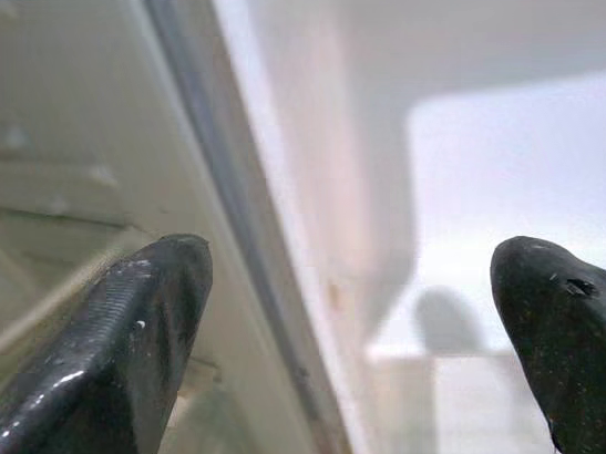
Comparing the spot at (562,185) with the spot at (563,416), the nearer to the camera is the spot at (563,416).
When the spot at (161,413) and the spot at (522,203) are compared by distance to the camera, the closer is the spot at (161,413).
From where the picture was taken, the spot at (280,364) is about 35.8 cm away.
